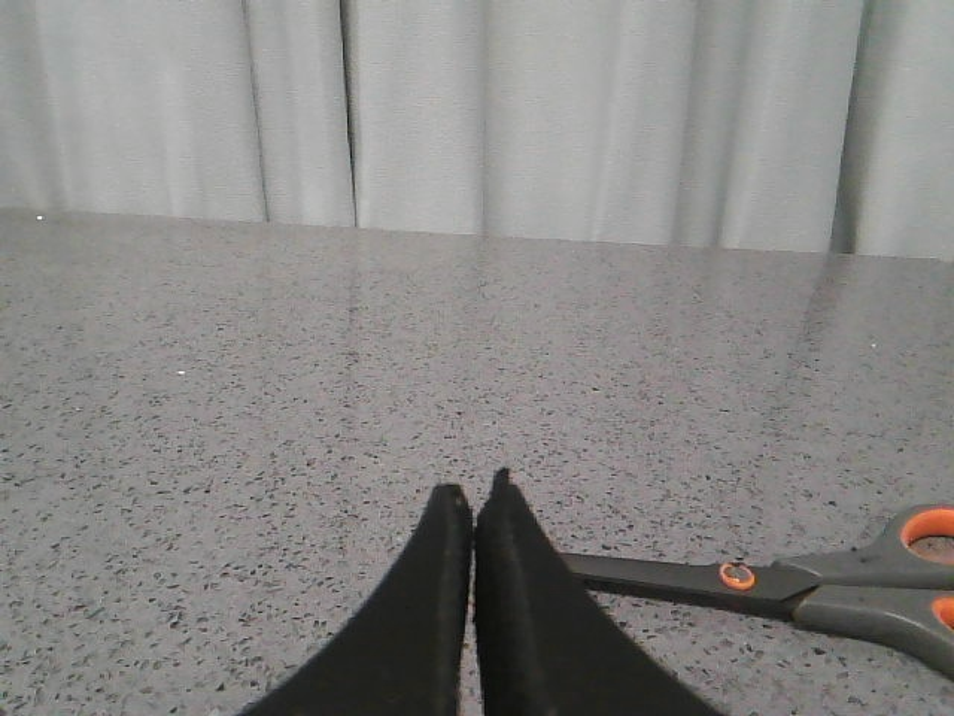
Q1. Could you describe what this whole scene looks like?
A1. A speckled grey surface stretches back to a pale, pleated curtain. A pair of dark grey scissors with orange accents lies at the lower right, partly cut off by the edge of the photo. Two dark gripper fingers reach in from the bottom.

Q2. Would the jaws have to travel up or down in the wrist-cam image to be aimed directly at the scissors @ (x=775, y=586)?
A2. down

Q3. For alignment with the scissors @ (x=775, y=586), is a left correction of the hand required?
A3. nope

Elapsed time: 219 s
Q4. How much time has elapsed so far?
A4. 219 seconds have elapsed.

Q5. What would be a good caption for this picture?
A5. Scissors resting on a speckled grey surface in front of a robot gripper.

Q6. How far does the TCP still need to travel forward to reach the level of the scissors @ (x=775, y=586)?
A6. 8.8 centimeters

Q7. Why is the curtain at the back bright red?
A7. The curtain isn't red; it's a pale grey or off-white.

